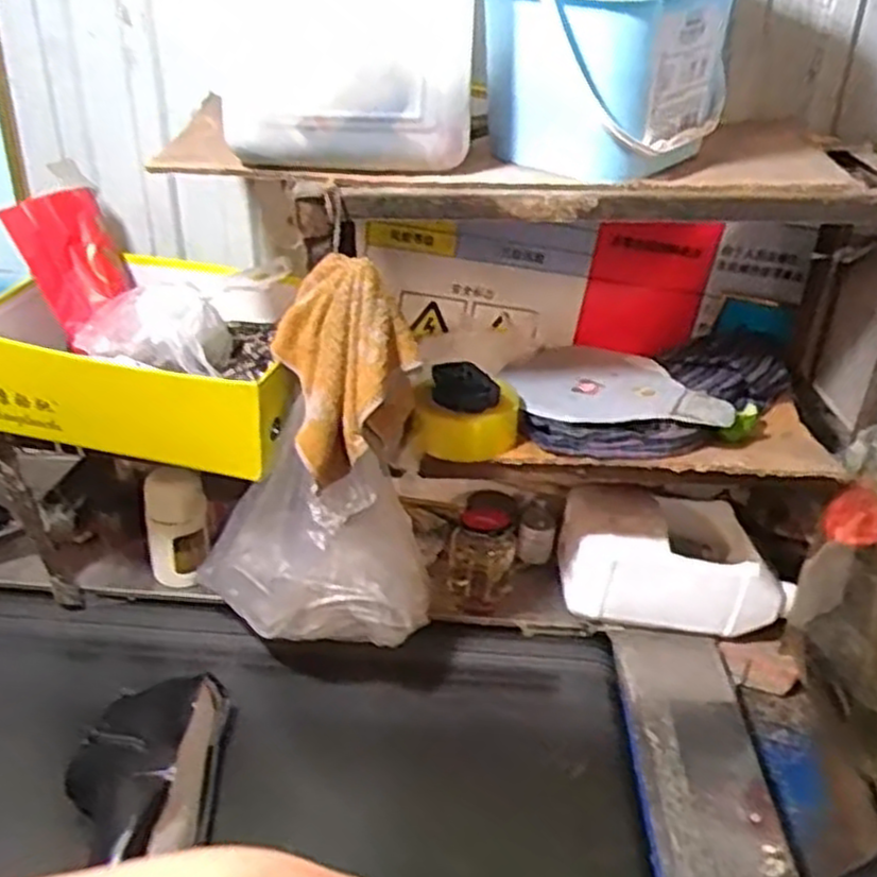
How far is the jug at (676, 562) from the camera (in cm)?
109.3
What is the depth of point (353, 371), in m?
0.737
